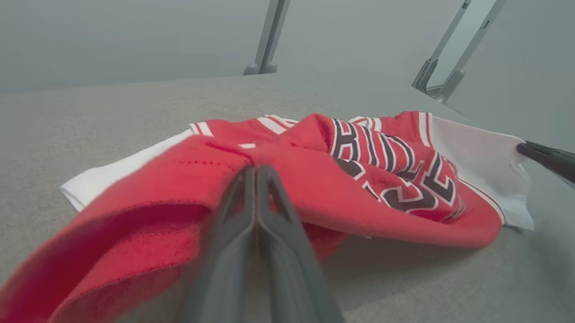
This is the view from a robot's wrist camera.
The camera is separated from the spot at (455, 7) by 127.8 cm.
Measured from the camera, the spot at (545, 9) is 114.5 cm away.
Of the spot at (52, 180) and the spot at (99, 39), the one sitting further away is the spot at (99, 39).
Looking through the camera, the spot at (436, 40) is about 137.2 cm away.
